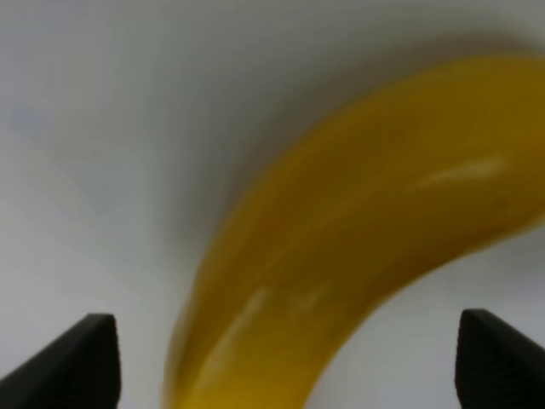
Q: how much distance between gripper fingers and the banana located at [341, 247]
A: About 0.032 meters straight-line.
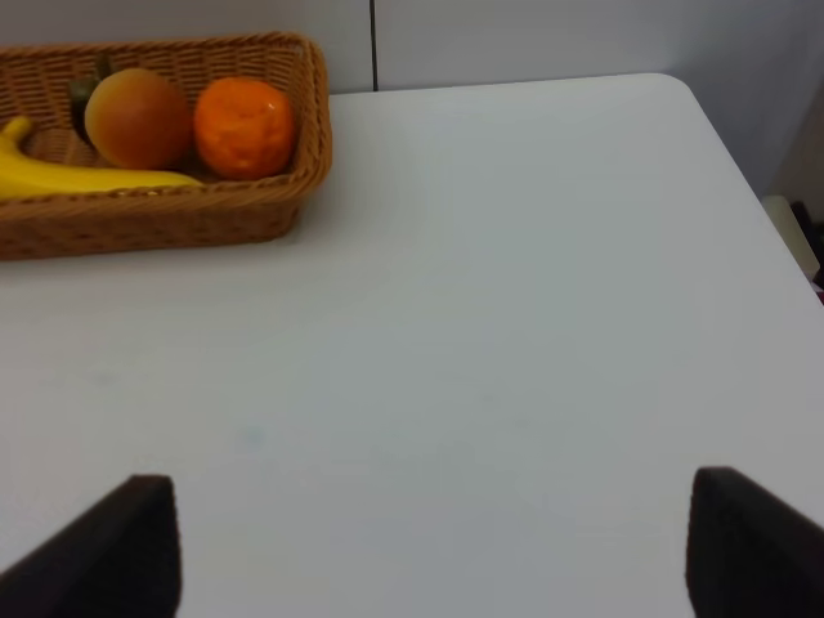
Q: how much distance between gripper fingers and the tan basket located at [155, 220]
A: About 0.396 meters straight-line.
